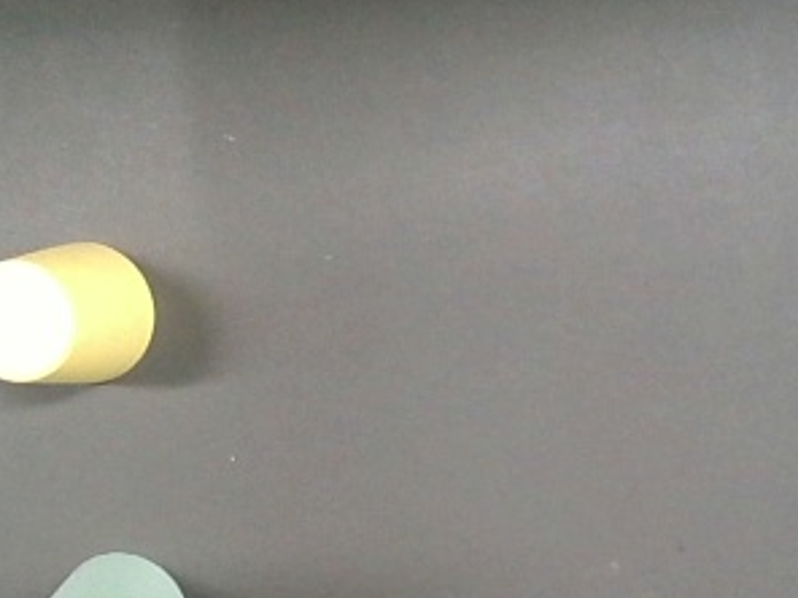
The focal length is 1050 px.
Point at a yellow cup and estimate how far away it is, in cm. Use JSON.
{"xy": [63, 313], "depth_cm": 48.0}
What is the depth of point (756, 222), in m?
0.54
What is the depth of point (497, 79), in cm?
53.8
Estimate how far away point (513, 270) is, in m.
0.55
